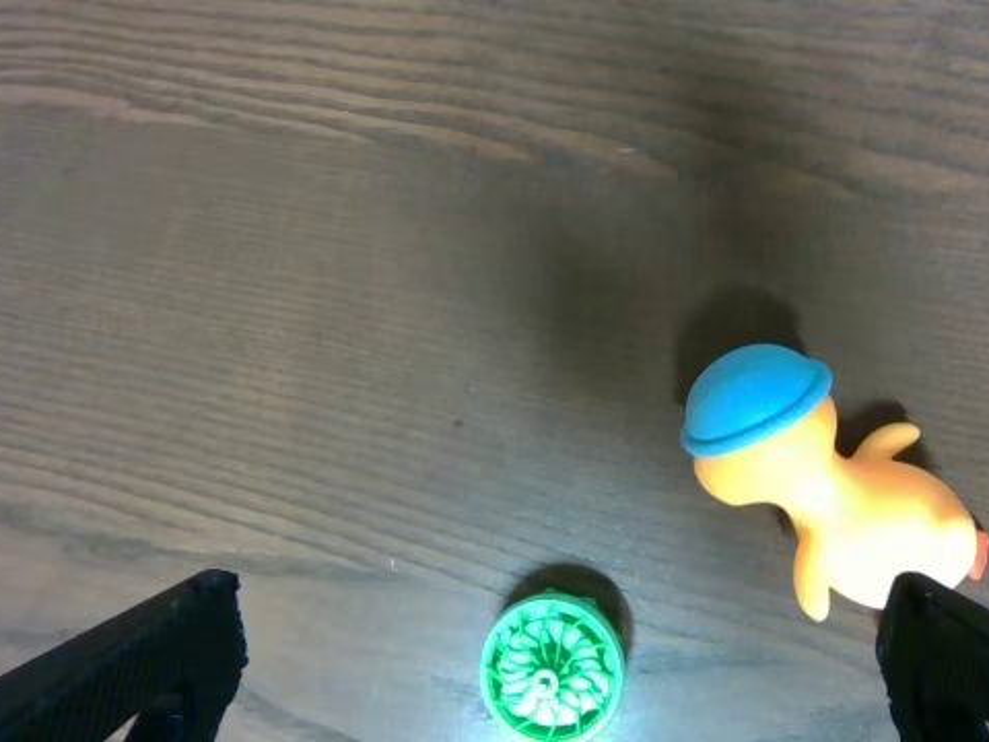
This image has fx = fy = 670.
From the fingertips, how far forward (along the gripper axis) is the blue cap? 11.9 cm.
Which way, and how far, should the hand shift sideways to be centered on the blue cap? 6.8 cm to the right.
